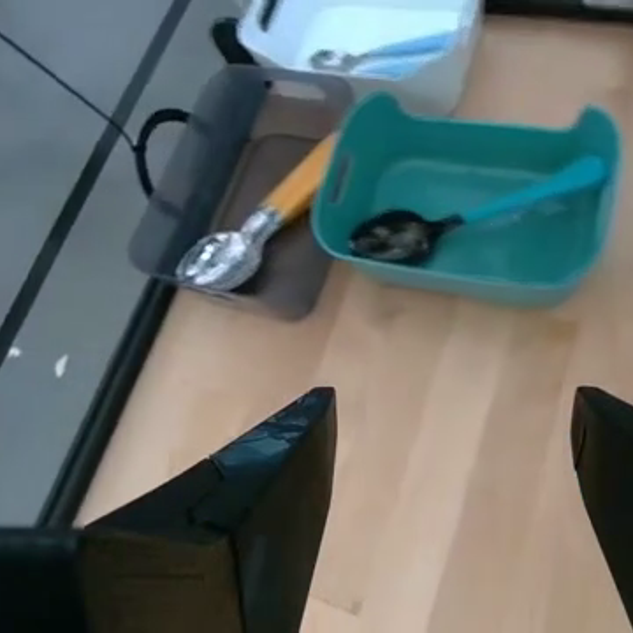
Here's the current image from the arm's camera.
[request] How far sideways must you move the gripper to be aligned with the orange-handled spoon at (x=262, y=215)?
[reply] left by 13.1 centimeters
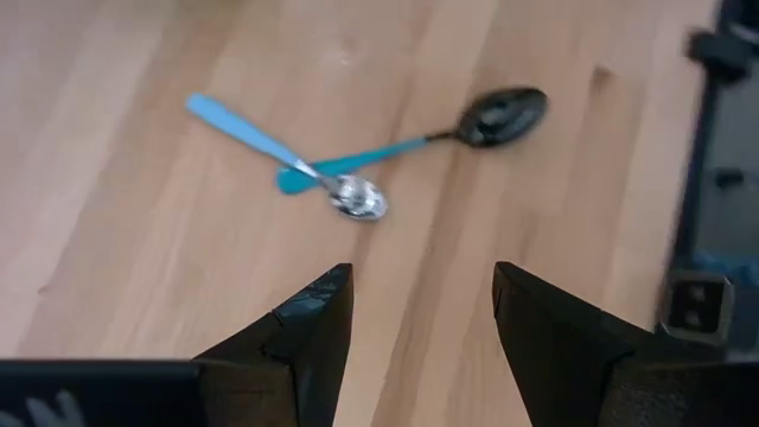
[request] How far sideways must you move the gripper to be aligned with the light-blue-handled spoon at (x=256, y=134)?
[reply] left by 10.1 centimeters
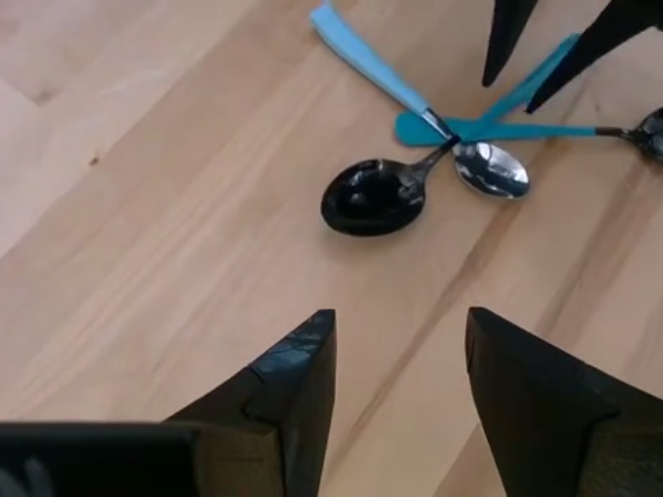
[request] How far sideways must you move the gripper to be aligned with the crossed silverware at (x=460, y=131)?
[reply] right by 4.9 centimeters
